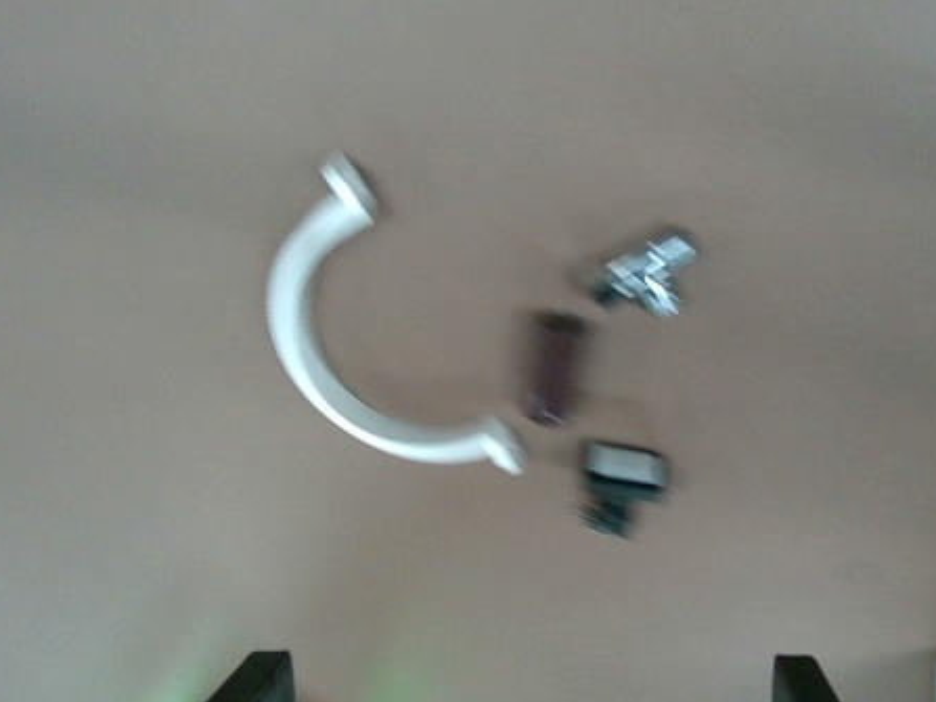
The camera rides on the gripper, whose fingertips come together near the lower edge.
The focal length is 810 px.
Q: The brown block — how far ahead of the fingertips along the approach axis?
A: Around 30.5 centimeters.
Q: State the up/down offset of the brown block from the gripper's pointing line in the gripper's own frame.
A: Up: 5.2 centimeters.
